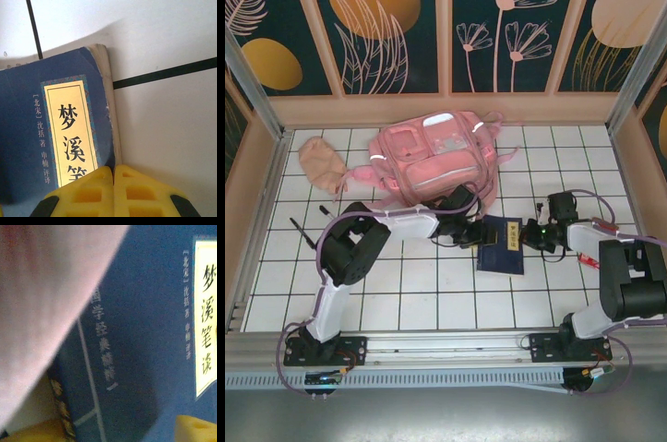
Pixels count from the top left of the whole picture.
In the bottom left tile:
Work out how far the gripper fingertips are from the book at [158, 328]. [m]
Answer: 0.046
